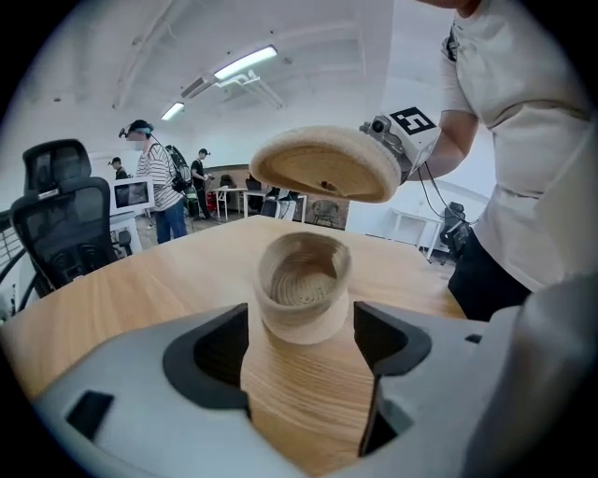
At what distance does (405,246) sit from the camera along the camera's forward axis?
1.628 ft

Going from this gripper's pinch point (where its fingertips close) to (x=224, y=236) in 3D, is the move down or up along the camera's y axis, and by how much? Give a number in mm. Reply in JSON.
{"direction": "up", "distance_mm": 53}

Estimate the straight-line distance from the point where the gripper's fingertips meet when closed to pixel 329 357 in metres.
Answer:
0.10

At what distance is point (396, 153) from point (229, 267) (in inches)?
14.78

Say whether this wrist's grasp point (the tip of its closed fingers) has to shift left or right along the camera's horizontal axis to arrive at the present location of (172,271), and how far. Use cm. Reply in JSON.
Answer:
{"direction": "left", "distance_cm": 29.2}

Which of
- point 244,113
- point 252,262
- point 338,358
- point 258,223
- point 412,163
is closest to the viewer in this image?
point 338,358

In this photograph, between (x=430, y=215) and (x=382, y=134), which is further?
(x=430, y=215)

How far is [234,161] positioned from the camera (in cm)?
349.5

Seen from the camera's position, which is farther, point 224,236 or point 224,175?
point 224,175

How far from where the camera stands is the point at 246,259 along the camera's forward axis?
13.30 inches

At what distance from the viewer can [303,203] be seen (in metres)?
3.27

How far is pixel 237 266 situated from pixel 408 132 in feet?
1.29

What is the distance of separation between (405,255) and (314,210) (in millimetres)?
2991

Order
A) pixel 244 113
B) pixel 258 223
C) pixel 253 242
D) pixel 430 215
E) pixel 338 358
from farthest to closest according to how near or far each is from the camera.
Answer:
pixel 244 113 → pixel 430 215 → pixel 258 223 → pixel 253 242 → pixel 338 358

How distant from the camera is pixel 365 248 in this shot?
455 millimetres

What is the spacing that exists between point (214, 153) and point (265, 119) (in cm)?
205.2

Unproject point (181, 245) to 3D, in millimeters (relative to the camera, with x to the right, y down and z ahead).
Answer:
(-367, 26, 359)

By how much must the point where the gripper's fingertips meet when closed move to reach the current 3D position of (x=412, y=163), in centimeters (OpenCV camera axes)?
(14.9, -15.7, 4.6)

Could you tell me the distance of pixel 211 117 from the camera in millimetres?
3191

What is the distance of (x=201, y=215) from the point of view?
3325mm

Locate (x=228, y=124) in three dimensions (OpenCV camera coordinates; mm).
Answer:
(-2075, -3210, 3145)

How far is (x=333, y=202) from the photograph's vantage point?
3.10 meters

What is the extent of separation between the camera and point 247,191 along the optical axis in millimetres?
2875

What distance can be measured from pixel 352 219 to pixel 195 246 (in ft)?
9.41

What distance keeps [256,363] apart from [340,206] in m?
3.18

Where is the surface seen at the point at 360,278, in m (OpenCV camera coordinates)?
(0.133, 0.095, 0.297)

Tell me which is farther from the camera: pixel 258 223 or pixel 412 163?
pixel 258 223
